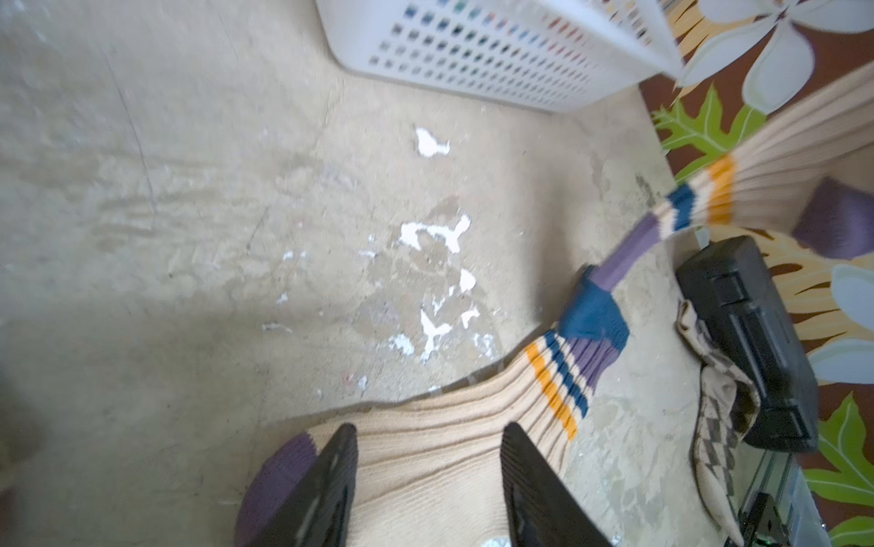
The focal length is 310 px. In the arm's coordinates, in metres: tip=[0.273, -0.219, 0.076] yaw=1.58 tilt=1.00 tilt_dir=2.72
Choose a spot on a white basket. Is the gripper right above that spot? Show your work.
White basket: at (541, 54)
Spot straight below the gripper: (359, 430)
Error right in the picture ≈ 0.079 m
Error up in the picture ≈ 0.214 m
Picture right, in the arm's axes = (cos(yaw), sin(yaw)) = (cos(1.58), sin(1.58)) = (-0.009, 1.000)
Picture up, in the arm's axes = (-sin(yaw), cos(yaw)) = (-1.000, -0.009)
Move = error right × picture right + error up × picture up = 0.079 × (-0.009, 1.000) + 0.214 × (-1.000, -0.009) = (-0.215, 0.077) m
Goal = tip + move = (0.273, -0.219) + (-0.215, 0.077) = (0.058, -0.142) m
Length of the move = √((-0.215)² + 0.077²) = 0.228 m
Lined up (within 0.02 m)? 0.228 ≥ 0.02, so no
